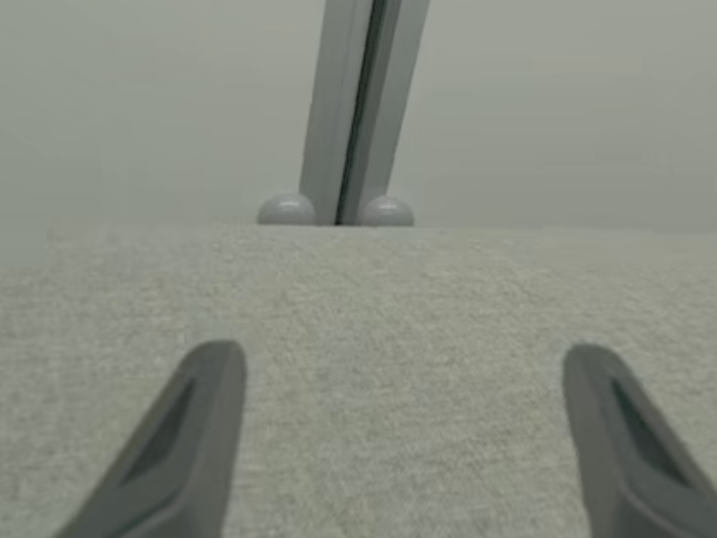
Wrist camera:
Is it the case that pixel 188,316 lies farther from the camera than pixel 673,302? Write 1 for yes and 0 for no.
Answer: 0
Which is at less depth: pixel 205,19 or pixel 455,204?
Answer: pixel 205,19
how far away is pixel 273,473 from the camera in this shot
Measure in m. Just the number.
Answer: 0.153
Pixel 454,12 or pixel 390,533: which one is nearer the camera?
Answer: pixel 390,533
